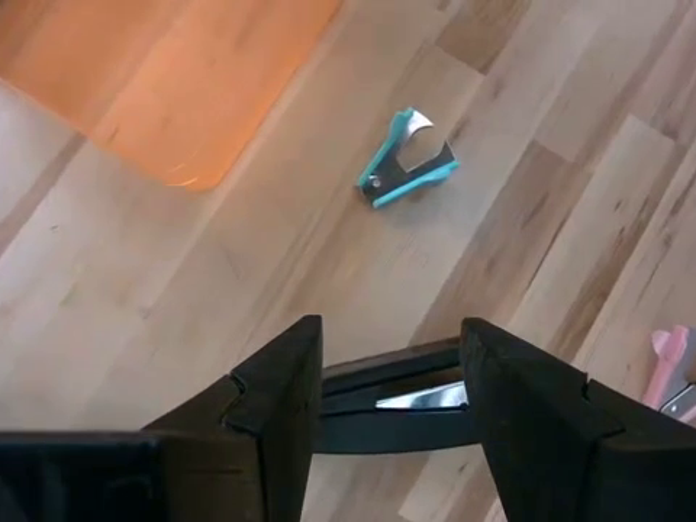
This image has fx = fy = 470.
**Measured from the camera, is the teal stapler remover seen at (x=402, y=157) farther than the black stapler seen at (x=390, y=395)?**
Yes.

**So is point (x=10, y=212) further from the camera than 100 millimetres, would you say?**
Yes.

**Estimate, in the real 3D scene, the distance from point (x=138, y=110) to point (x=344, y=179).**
Approx. 12.9 centimetres.

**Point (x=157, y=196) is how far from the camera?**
Approx. 27.5 centimetres.

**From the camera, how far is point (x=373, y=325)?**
Approx. 27.1 centimetres.

